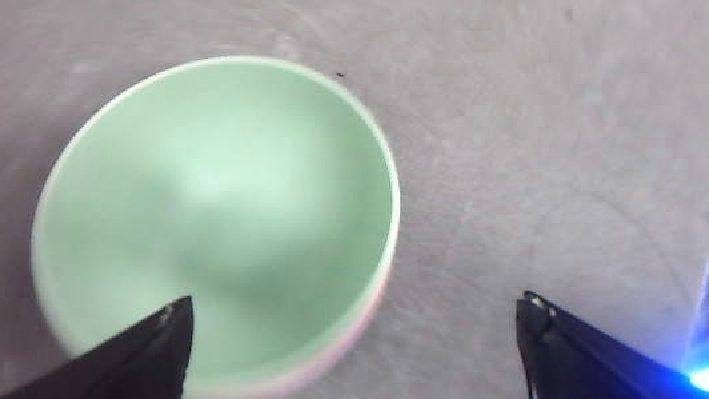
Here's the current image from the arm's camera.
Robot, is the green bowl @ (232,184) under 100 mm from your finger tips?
no

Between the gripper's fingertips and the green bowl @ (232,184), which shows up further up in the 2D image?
the green bowl @ (232,184)

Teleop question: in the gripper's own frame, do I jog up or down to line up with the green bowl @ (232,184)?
down

